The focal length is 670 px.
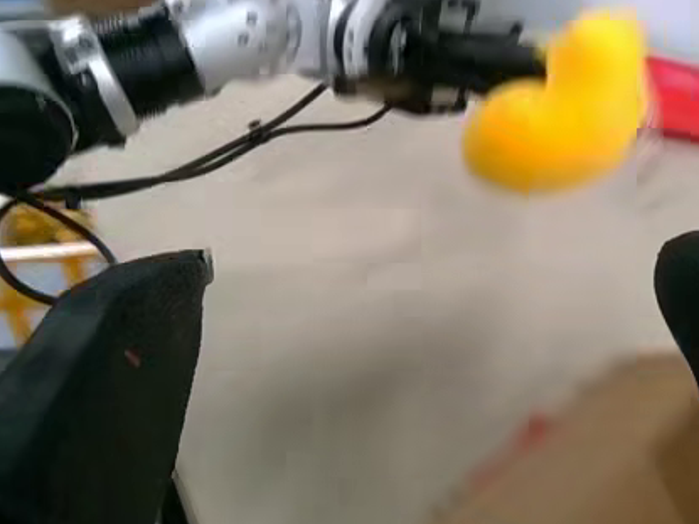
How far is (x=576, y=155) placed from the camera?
25.0cm

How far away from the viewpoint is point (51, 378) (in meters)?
0.06

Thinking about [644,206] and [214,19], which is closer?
[214,19]

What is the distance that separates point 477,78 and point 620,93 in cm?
10.0

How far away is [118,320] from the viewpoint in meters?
0.07

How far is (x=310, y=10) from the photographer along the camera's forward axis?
13.97 inches

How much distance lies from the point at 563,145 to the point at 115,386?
0.708 ft

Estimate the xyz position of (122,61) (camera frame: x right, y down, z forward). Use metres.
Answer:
(-0.114, -0.102, 0.341)

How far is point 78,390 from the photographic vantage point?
0.214 ft

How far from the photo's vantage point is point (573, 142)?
24.8cm

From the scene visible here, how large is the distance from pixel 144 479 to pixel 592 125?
21.7cm

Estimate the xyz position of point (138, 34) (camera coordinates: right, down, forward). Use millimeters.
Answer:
(-107, -117, 344)

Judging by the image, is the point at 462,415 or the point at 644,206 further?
the point at 644,206

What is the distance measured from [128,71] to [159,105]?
0.03 m

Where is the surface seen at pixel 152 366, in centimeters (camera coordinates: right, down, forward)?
(-2.3, 1.2, 8.1)

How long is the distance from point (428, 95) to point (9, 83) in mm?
200

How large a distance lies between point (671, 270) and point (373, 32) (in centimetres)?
28.0

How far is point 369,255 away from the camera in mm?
460

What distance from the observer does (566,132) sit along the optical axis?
0.810 ft

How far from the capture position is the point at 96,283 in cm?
8.4
